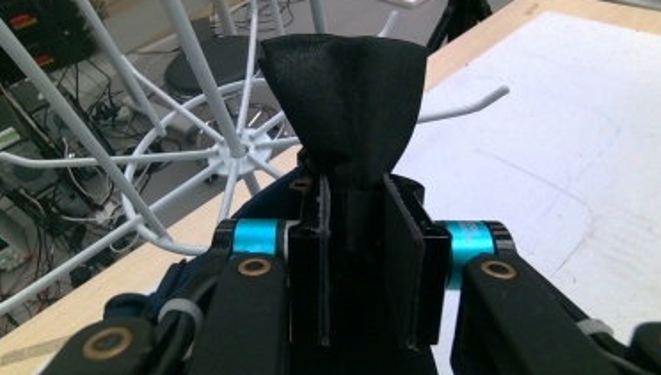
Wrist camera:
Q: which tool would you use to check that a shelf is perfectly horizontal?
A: a spirit level
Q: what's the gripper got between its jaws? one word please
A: fabric
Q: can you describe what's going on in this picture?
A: a black gripper with bright blue parts is pinching a piece of black fabric over a light wooden table with a big white sheet on it. behind it there's a white metal rack with lots of prongs. the background on the left is cluttered with cables and equipment.
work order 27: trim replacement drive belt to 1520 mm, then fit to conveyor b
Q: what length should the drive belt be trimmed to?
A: 1520 mm
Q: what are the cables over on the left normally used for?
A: they're used to carry power or data between devices.
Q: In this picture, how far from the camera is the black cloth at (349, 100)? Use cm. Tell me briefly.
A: About 8.9 cm from the camera.
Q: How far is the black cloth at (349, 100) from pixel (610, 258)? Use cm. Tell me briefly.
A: ~33.2 cm
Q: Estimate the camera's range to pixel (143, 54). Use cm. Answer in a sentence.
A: The depth is 218.1 cm.
